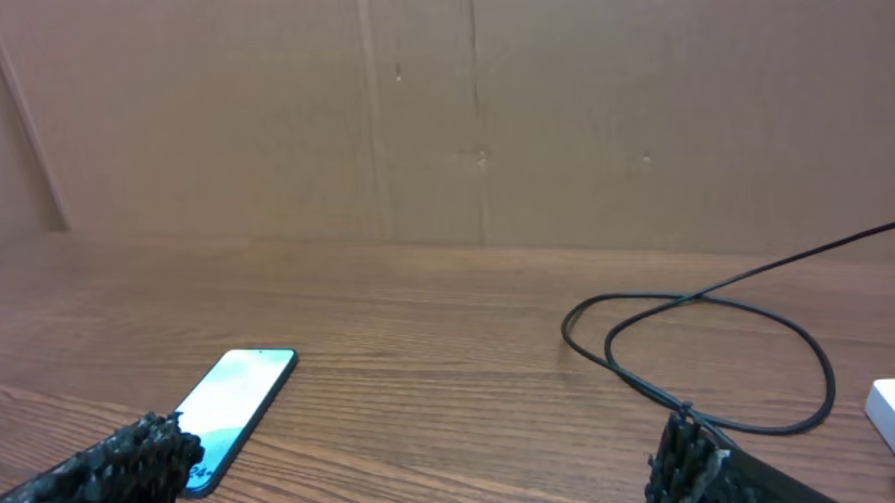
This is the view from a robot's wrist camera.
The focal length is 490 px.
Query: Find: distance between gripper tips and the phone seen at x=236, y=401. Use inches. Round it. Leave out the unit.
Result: 14
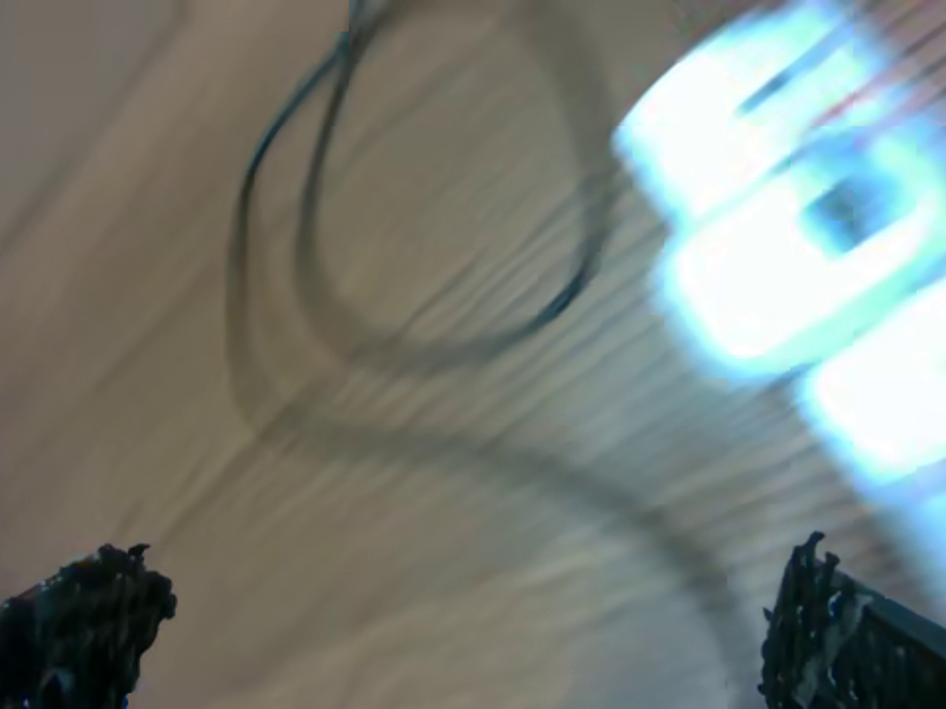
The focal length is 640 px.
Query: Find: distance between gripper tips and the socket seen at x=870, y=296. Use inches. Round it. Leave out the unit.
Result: 5
